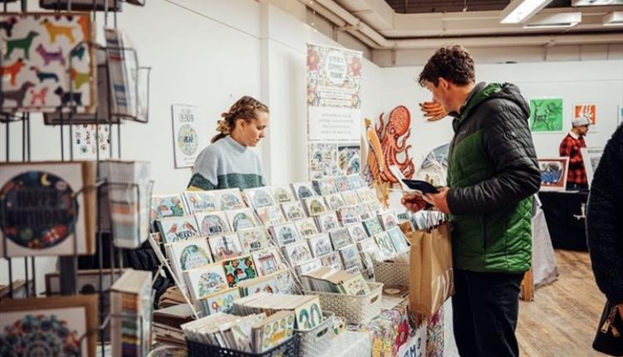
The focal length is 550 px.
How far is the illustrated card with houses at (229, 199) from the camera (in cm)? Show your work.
Endpoints: (212, 191), (246, 206)
Physical span ~ 14.2 cm
Span in the image = sqrt((246 - 212)**2 + (206 - 191)**2) = 37 px
Distance = focal length * physical span / span in the image = 550 * 14.2 / 37 = 211.1 cm
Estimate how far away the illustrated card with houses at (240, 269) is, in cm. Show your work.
Endpoints: (225, 275), (255, 265)
Physical span ~ 10.7 cm
Span in the image = sqrt((255 - 225)**2 + (275 - 265)**2) = 32 px
Distance = focal length * physical span / span in the image = 550 * 10.7 / 32 = 183.9 cm
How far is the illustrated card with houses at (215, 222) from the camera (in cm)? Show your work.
Endpoints: (197, 225), (227, 220)
Physical span ~ 10.7 cm
Span in the image = sqrt((227 - 197)**2 + (225 - 220)**2) = 30 px
Distance = focal length * physical span / span in the image = 550 * 10.7 / 30 = 196.2 cm
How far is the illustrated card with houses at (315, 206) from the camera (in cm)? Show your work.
Endpoints: (304, 208), (324, 201)
Physical span ~ 9.6 cm
Span in the image = sqrt((324 - 304)**2 + (208 - 201)**2) = 21 px
Distance = focal length * physical span / span in the image = 550 * 9.6 / 21 = 251.4 cm
